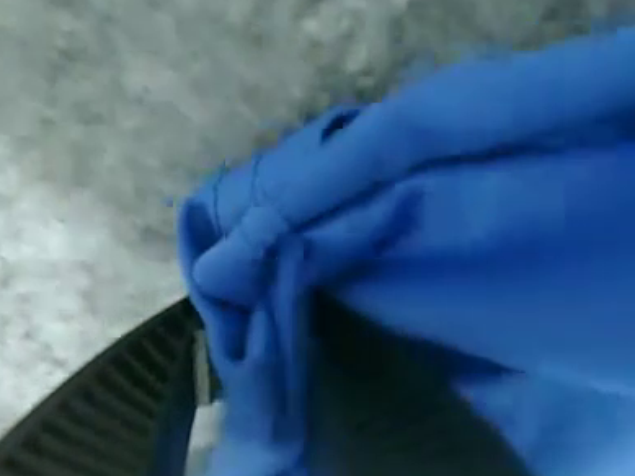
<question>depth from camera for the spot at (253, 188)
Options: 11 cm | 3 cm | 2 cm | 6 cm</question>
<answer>11 cm</answer>
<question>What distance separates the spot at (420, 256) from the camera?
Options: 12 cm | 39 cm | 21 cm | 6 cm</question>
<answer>12 cm</answer>
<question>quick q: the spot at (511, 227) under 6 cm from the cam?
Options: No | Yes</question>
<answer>No</answer>
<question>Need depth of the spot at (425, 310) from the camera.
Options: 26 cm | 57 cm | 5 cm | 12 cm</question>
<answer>12 cm</answer>
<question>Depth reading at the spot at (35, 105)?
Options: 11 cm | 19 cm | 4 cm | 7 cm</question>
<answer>11 cm</answer>
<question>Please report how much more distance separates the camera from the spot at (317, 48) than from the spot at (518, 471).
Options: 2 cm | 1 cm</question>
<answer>2 cm</answer>
